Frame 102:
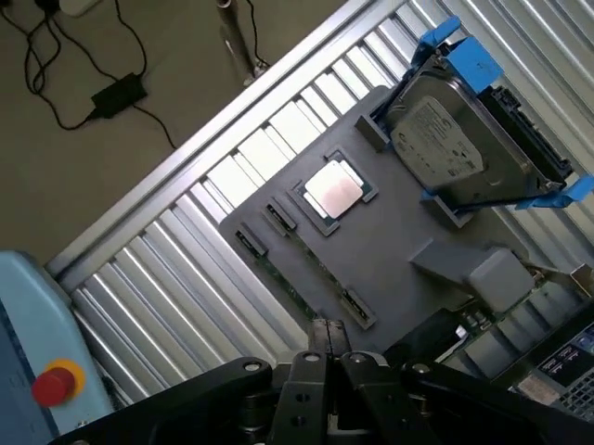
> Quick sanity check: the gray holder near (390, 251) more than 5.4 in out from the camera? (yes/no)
Yes.
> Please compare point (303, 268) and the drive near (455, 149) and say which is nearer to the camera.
drive near (455, 149)
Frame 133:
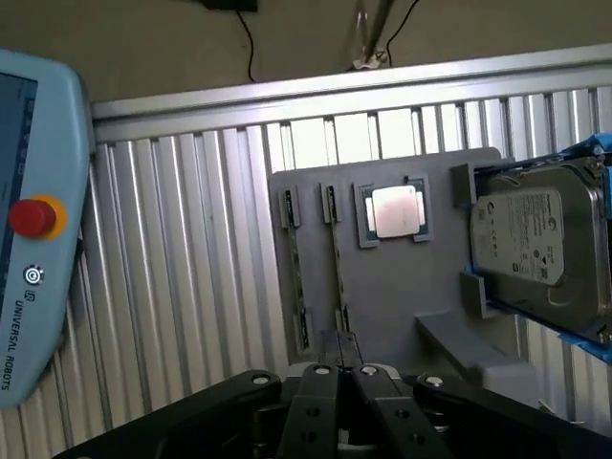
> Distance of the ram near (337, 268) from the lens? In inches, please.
13.3
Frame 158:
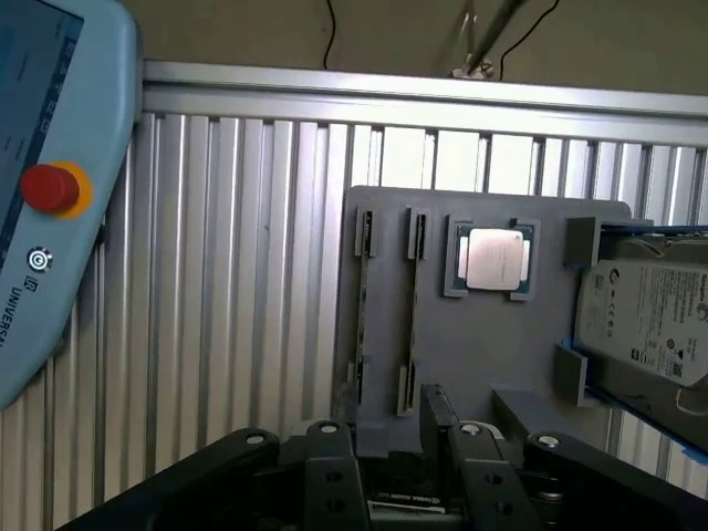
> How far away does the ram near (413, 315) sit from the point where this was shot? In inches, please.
12.3
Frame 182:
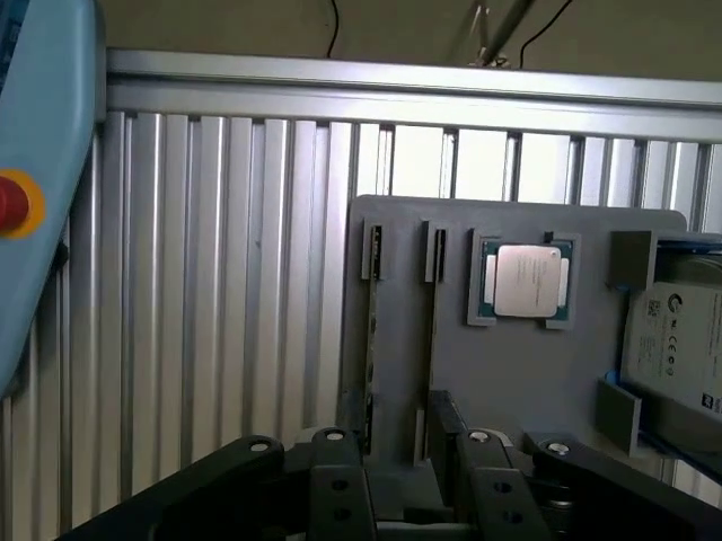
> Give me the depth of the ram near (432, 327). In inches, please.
10.5
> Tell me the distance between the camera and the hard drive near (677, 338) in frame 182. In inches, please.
8.9
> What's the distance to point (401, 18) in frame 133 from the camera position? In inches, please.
44.7
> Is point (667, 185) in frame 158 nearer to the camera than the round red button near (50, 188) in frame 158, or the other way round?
round red button near (50, 188) in frame 158
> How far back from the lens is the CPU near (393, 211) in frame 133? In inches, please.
12.7
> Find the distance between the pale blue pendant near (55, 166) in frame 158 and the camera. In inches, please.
10.8
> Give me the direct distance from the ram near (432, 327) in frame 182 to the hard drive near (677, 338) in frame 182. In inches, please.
5.0
